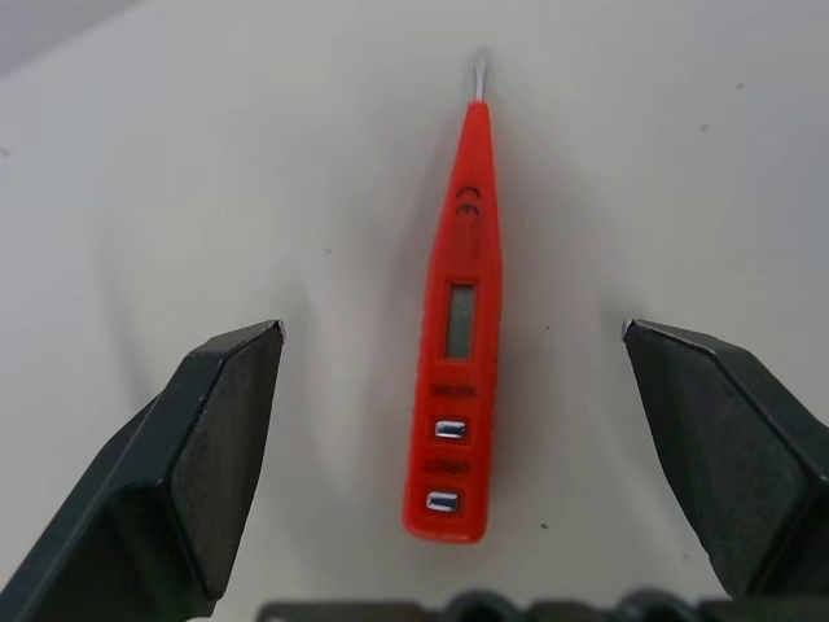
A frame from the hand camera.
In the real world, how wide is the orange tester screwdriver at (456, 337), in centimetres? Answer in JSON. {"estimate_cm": 1.6}
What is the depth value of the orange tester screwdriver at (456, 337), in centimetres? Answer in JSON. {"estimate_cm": 10.7}
